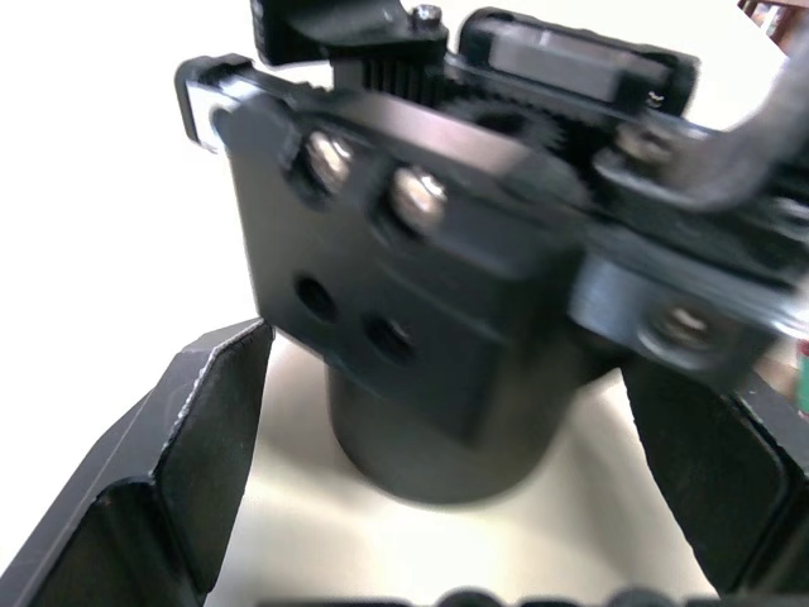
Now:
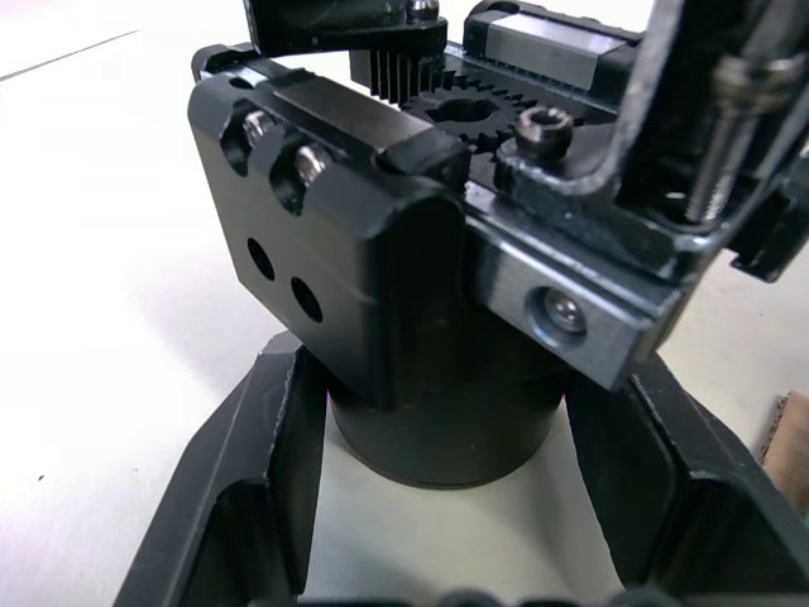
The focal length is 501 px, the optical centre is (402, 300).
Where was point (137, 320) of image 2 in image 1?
[98, 375]
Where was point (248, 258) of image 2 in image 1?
[290, 298]
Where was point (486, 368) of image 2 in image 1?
[557, 385]
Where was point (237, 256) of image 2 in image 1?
[272, 296]
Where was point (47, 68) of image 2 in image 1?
out of view
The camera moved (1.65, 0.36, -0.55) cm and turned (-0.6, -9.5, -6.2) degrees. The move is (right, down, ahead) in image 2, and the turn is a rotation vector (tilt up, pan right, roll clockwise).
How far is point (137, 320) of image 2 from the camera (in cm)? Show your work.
Same point in image 1: (98, 375)
Lens distortion: small
Without the rotation = (98, 375) rotated by (0.6, 9.5, 6.2) degrees = (197, 338)
Shift in x = 197 - 137 = 60 px
Pixels from centre = 197 - 402 = -205 px
Depth = (focal length · move right - pixels from centre · move ahead) / shift = (501 · 1.65 - (-205) · (-0.55)) / 60 = (826.65 - 112.75) / 60 = 713.9 / 60 = 11.9 cm
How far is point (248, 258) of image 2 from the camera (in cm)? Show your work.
Same point in image 1: (290, 298)
Lens distortion: small
Without the rotation = (290, 298) rotated by (0.6, 9.5, 6.2) degrees = (376, 285)
Shift in x = 376 - 248 = 128 px
Pixels from centre = 376 - 402 = -26 px
Depth = (focal length · move right - pixels from centre · move ahead) / shift = (501 · 1.65 - (-26) · (-0.55)) / 128 = (826.65 - 14.3) / 128 = 812.35 / 128 = 6.3 cm
